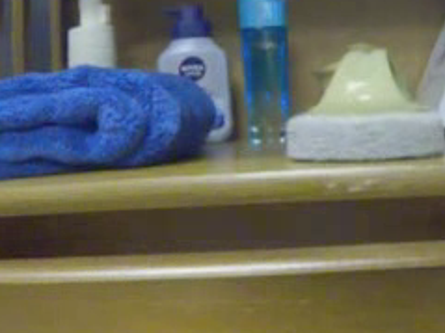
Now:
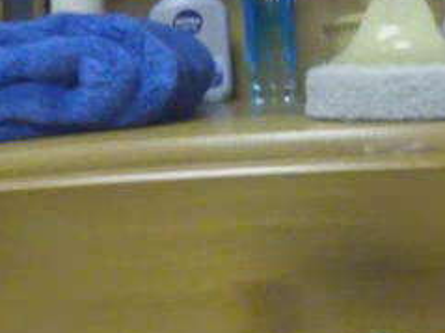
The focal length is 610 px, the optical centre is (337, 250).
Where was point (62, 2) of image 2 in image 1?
[79, 48]
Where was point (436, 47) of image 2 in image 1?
[392, 99]
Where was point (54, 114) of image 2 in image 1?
[77, 154]
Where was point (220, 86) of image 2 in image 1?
[221, 128]
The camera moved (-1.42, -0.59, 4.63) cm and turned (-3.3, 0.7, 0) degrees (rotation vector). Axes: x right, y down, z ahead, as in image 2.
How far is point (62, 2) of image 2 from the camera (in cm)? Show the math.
Match in image 1: (79, 48)
Lens distortion: too large to triangulate
Estimated depth ~ 41.8 cm
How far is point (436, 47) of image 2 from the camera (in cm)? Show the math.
Match in image 1: (392, 99)
Lens distortion: too large to triangulate
Estimated depth ~ 21.6 cm
